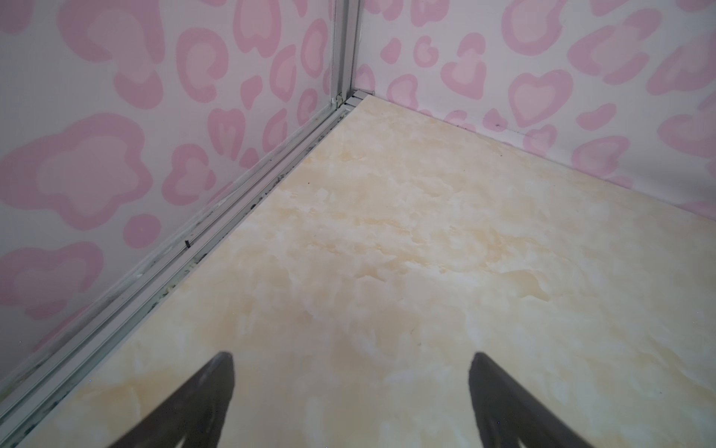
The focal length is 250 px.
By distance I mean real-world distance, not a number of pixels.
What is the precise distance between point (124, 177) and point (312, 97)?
29.0 centimetres

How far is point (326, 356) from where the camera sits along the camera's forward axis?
0.599 ft

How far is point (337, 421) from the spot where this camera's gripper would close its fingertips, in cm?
9.5

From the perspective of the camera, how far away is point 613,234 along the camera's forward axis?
286 mm

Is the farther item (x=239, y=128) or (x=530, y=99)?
(x=530, y=99)

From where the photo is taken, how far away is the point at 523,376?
188 mm

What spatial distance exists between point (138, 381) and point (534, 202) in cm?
40.7

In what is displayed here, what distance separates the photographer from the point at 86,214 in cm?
20.0

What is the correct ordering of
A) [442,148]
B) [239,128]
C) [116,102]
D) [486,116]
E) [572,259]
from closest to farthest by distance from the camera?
1. [116,102]
2. [572,259]
3. [239,128]
4. [442,148]
5. [486,116]

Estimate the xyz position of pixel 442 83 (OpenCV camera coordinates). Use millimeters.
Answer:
(150, -209, 397)

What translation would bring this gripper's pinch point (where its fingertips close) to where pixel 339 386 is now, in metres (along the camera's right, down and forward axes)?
(-0.006, 0.053, 0.078)

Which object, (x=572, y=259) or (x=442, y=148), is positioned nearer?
(x=572, y=259)

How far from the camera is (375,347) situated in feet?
0.623

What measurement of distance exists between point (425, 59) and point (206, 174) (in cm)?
35.2

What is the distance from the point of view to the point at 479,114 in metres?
0.400

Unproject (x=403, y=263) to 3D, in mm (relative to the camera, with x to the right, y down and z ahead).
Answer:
(52, 34, 236)

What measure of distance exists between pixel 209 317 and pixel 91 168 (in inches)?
5.54

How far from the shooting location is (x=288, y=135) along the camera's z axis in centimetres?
39.8

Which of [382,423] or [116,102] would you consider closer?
[382,423]

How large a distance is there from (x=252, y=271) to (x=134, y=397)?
3.98 inches

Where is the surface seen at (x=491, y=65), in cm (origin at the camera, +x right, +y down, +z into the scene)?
(20.4, -21.1, 35.5)

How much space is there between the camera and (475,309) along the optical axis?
0.709ft

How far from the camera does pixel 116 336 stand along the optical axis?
18.3 centimetres

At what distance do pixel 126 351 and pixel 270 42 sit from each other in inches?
12.39

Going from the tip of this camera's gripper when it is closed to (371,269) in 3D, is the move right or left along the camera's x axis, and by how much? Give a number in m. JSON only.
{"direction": "right", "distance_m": 0.022}

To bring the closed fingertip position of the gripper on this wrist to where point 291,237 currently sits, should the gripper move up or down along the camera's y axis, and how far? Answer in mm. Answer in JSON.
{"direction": "up", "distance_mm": 39}

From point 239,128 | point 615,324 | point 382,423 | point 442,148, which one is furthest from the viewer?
point 442,148
